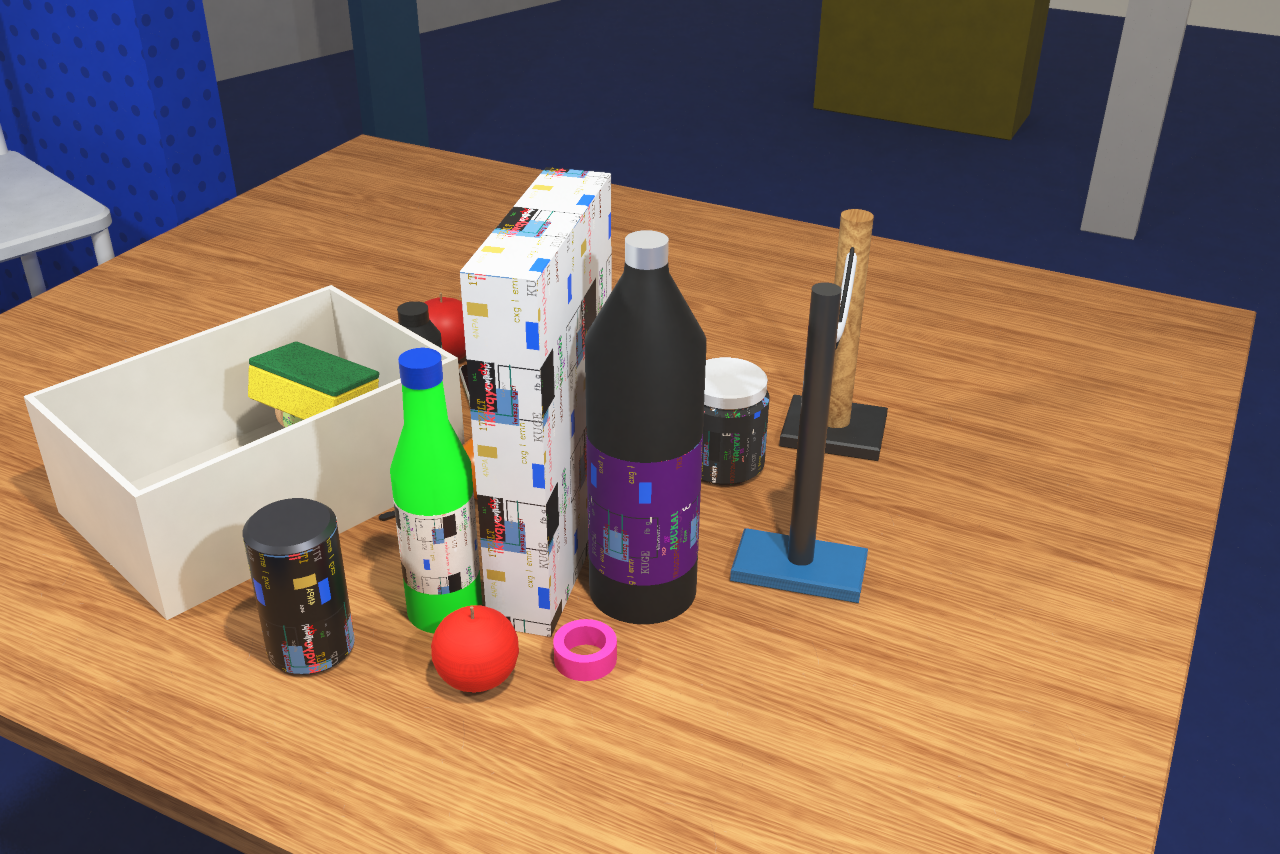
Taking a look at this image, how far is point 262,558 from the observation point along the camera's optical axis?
2.897 ft

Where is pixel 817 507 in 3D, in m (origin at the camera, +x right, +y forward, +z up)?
(0.142, 1.008, -0.065)

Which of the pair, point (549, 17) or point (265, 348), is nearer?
point (265, 348)

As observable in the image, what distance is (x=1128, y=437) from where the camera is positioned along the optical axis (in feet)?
4.03

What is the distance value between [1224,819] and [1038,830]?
94.0 centimetres

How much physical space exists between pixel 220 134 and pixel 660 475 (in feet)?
5.69

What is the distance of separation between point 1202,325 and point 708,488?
0.66 metres

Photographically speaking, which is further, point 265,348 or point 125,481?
point 265,348

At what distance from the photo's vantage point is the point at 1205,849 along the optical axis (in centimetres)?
156.2

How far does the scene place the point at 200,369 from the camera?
115.3 cm

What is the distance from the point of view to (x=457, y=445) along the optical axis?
0.92 metres

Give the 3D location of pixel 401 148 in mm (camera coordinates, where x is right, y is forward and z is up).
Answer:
(-357, 1881, 417)

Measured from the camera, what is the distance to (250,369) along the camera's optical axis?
1.12 metres

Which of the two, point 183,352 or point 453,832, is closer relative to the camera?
point 453,832

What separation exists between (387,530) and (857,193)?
8.156 feet

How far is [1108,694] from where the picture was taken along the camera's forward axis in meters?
0.93

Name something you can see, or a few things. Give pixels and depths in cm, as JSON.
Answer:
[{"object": "bottle", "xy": [433, 499], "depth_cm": 91.5}]

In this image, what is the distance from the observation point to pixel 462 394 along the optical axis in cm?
128.8
